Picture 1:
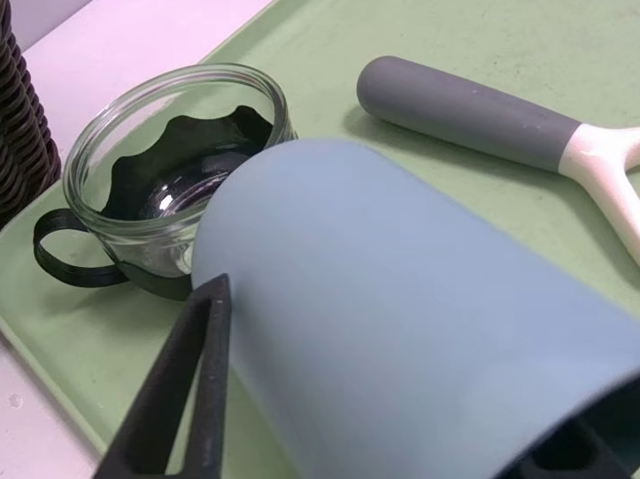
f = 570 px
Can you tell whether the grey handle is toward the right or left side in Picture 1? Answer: right
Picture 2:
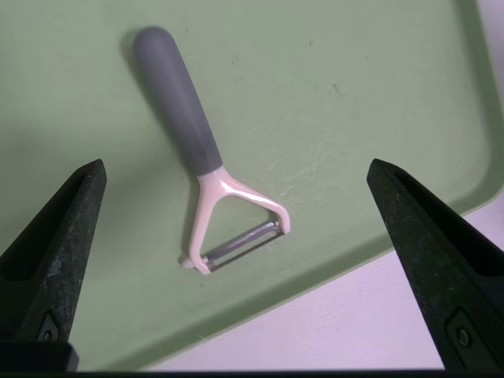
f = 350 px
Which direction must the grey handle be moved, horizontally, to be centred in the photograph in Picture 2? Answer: right
